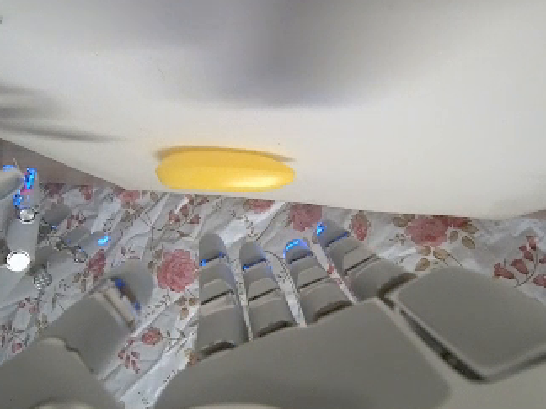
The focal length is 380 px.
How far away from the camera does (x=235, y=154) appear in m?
0.36

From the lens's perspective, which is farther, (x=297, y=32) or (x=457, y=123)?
(x=457, y=123)

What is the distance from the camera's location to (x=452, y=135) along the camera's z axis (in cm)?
26.4

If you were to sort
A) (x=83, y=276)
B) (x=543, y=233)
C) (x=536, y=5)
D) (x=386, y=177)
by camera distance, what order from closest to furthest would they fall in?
(x=536, y=5) < (x=386, y=177) < (x=543, y=233) < (x=83, y=276)

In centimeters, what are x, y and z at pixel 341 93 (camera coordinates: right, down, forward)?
(3.8, -5.7, 22.0)

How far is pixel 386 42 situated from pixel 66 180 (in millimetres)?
799

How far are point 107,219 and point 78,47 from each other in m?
0.65

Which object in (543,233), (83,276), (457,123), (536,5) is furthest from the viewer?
(83,276)

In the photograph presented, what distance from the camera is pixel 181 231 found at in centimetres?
73.8

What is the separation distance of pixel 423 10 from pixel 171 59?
12.2cm

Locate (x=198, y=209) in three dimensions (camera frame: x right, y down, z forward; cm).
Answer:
(-14.8, 1.1, 73.7)

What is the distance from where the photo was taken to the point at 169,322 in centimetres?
71.7

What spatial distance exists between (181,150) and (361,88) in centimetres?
21.5

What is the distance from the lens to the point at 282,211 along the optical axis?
0.69 meters

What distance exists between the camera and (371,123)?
0.846 feet

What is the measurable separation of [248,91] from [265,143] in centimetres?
9.7

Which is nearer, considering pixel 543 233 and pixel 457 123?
pixel 457 123

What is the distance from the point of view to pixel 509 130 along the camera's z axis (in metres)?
0.24

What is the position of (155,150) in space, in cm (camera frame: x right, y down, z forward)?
(-12.1, -5.0, 39.1)

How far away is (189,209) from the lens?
74.1 cm

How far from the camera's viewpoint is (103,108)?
0.930 ft

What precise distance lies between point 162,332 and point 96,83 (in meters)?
0.57

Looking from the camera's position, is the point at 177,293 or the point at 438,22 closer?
the point at 438,22
